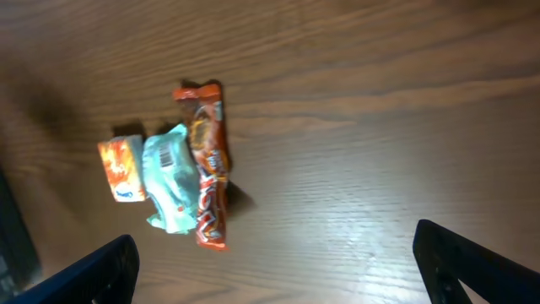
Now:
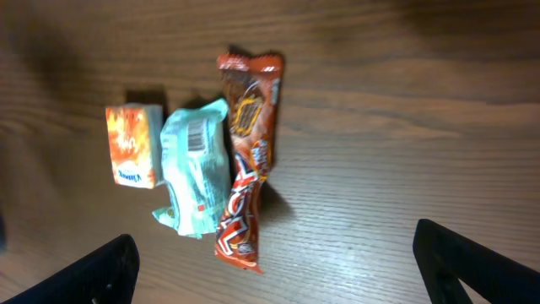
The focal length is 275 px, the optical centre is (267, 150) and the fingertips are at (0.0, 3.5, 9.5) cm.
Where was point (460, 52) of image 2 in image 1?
[342, 61]
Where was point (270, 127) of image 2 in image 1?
[220, 138]
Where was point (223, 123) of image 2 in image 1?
[185, 141]
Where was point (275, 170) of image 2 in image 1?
[233, 170]
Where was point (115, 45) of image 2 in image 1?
[97, 92]
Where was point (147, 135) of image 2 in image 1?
[132, 160]
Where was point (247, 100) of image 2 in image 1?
[198, 122]
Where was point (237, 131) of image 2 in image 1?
[194, 146]
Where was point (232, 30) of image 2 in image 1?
[180, 68]
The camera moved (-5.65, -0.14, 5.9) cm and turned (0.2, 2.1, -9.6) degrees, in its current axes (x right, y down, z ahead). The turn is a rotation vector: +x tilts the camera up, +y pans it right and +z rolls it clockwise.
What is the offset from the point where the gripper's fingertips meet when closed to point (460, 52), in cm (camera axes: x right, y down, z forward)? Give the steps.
Match in image 1: (342, 61)
Lens distortion: small
With the camera's turn undone = (342, 61) rotated by (-0.2, -2.1, 9.6) degrees = (345, 76)
Shift in x = 345 - 460 = -115 px
Pixels from centre = 345 - 267 = 78 px
Depth = (focal length * move right - pixels from centre * move ahead) / shift = (275 * (-5.65) - 78 * 5.9) / (-115) = (-1553.75 - 460.2) / (-115) = -2013.95 / (-115) = 17.5 cm
Right of the camera ≈ 12.5 cm
Down from the camera ≈ -6.3 cm
From the fingertips = (right, down, depth) - fingertips = (12.5, -6.3, 17.5) - (0.0, 3.5, 9.5) = (12.5, -9.8, 8.0) cm
Between the fingers? no
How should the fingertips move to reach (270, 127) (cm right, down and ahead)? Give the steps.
Match in image 1: (220, 138)
Lens distortion: small
With the camera's turn undone = (220, 138) rotated by (-0.2, -2.1, 9.6) degrees = (212, 130)
Shift in x = 212 - 270 = -58 px
Pixels from centre = 212 - 267 = -55 px
Depth = (focal length * move right - pixels from centre * move ahead) / shift = (275 * (-5.65) - (-55) * 5.9) / (-58) = (-1553.75 - (-324.5)) / (-58) = -1229.25 / (-58) = 21.2 cm
Right of the camera = (x - centre x) * depth / focal length = (270 - 267) * 21.2 / 275 = 0.2 cm
Down from the camera = (y - centre y) * depth / focal length = (127 - 150) * 21.2 / 275 = -1.8 cm
From the fingertips = (right, down, depth) - fingertips = (0.2, -1.8, 21.2) - (0.0, 3.5, 9.5) = (0.2, -5.3, 11.7) cm
Between the fingers? no
